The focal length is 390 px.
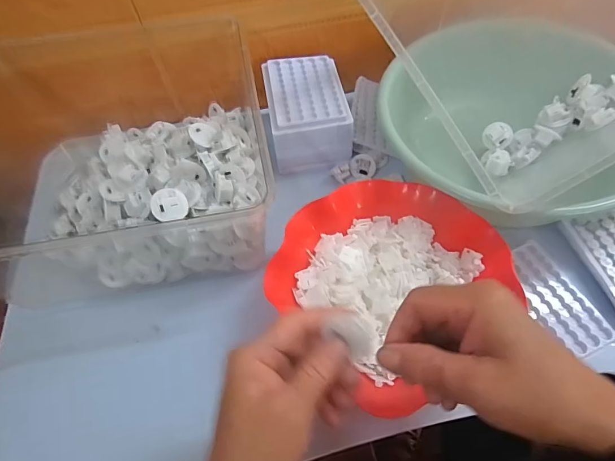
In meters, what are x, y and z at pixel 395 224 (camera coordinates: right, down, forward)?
(0.097, -0.006, 0.422)

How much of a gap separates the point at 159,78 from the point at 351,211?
333mm

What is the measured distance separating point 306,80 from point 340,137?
0.089 metres

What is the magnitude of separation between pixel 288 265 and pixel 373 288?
0.090m

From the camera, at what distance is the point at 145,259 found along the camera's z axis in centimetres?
39.2

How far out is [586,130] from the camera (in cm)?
40.8

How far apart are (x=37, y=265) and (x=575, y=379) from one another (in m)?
0.492

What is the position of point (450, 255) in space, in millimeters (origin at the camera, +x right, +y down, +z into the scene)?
(150, 27, 401)

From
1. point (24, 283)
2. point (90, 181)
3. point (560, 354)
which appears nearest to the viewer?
point (560, 354)

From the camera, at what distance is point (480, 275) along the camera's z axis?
37.3cm

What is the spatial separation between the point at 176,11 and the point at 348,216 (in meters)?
0.330

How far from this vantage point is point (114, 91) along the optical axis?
556 mm

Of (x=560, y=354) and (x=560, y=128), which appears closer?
(x=560, y=354)

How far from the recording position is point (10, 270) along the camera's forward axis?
42.9 centimetres

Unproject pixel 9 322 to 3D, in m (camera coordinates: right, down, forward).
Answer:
(-0.311, 0.097, 0.409)

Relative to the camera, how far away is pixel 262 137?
1.174 ft

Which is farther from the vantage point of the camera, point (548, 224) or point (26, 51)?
point (26, 51)

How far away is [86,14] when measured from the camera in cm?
45.9

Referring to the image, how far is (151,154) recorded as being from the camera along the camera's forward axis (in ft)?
1.434

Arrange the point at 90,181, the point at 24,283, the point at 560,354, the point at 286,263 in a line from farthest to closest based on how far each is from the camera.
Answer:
the point at 90,181
the point at 24,283
the point at 286,263
the point at 560,354

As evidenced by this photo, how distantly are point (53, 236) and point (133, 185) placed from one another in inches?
5.46

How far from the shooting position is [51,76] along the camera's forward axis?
520 millimetres

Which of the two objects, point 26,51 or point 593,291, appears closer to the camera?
point 593,291
